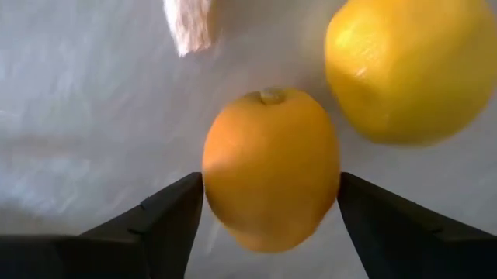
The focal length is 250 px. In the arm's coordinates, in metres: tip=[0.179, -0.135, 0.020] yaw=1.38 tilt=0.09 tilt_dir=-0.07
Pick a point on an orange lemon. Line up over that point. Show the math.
Orange lemon: at (270, 167)
Going straight down, the gripper lands at: (273, 185)
Error right in the image ≈ -0.003 m
Error up in the image ≈ 0.021 m
Image right, in the arm's axes = (cos(yaw), sin(yaw)) = (cos(1.38), sin(1.38)) = (0.190, 0.982)
Image up, in the arm's axes = (-sin(yaw), cos(yaw)) = (-0.982, 0.190)
Move = error right × image right + error up × image up = -0.003 × (0.190, 0.982) + 0.021 × (-0.982, 0.190) = (-0.021, 0.001) m
New position = tip + move = (0.179, -0.135) + (-0.021, 0.001) = (0.158, -0.134) m
Length of the move = √((-0.021)² + 0.001²) = 0.021 m
Already lined up (within 0.02 m)? 0.021 ≥ 0.02, so no
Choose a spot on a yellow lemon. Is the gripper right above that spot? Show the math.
Yellow lemon: at (404, 70)
Going straight down, the gripper lands at: (273, 185)
Error right in the image ≈ 0.035 m
Error up in the image ≈ 0.052 m
Image right, in the arm's axes = (cos(yaw), sin(yaw)) = (cos(1.38), sin(1.38)) = (0.190, 0.982)
Image up, in the arm's axes = (-sin(yaw), cos(yaw)) = (-0.982, 0.190)
Move = error right × image right + error up × image up = 0.035 × (0.190, 0.982) + 0.052 × (-0.982, 0.190) = (-0.044, 0.044) m
New position = tip + move = (0.179, -0.135) + (-0.044, 0.044) = (0.135, -0.091) m
Length of the move = √((-0.044)² + 0.044²) = 0.062 m
Lined up (within 0.02 m)? 0.062 ≥ 0.02, so no
